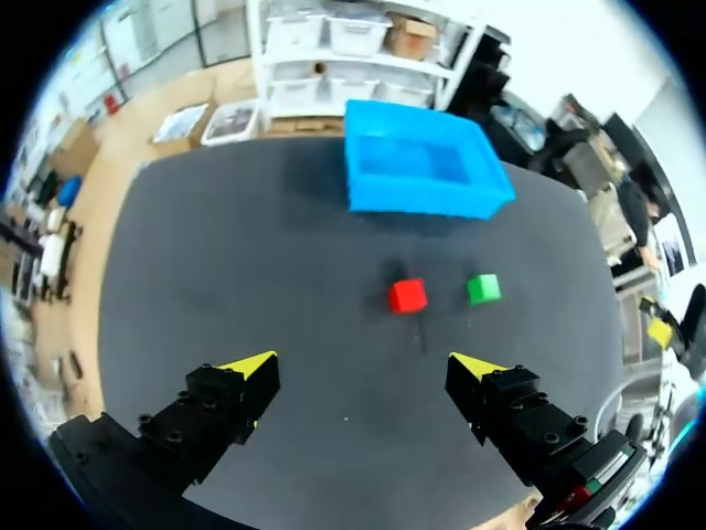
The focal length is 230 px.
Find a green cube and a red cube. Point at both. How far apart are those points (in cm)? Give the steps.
Green cube: at (483, 287), depth ≈ 25.6 cm
Red cube: at (408, 297), depth ≈ 23.7 cm
Offset in the image plane ≈ 10.0 cm
Depth offset = 25.6 − 23.7 = 1.9 cm
Total distance = √(offset in the image plane² + depth offset²) = √(10.0² + 1.9²) = 10.2 cm
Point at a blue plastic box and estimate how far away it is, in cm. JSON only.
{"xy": [417, 160], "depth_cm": 34.3}
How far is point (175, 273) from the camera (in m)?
0.223
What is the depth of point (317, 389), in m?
0.218
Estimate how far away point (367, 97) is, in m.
1.123
